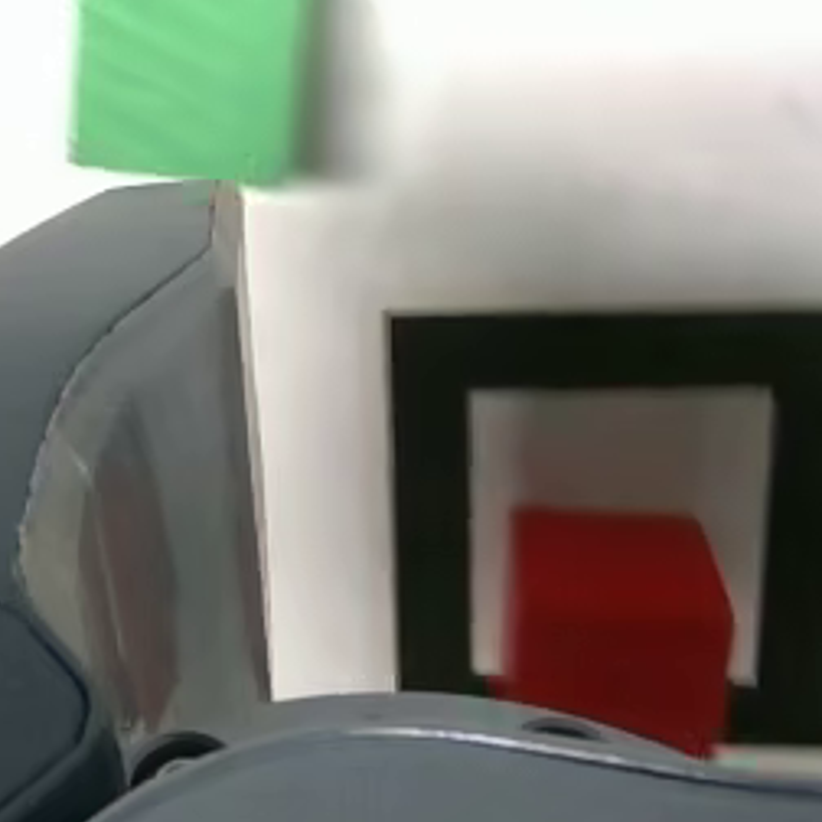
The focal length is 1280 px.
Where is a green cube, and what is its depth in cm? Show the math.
Position in the image: (194, 34)
Opposite edges: (80, 49), (307, 71)
Apparent size = √((307 − 80)² + (71 − 49)²) = 228 px
Physical size ≈ 3.9 cm
Depth = focal length × physical size ÷ apparent size = 1280 × 3.9 ÷ 228 = 21.9 cm
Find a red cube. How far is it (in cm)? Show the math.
Position in the image: (621, 621)
Opposite edges: (505, 622), (730, 639)
Apparent size = √((730 − 505)² + (639 − 622)²) = 226 px
Physical size ≈ 4.1 cm
Depth = focal length × physical size ÷ apparent size = 1280 × 4.1 ÷ 226 = 23.2 cm
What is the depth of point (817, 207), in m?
0.25
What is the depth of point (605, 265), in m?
0.26
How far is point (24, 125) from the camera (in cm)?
26.8
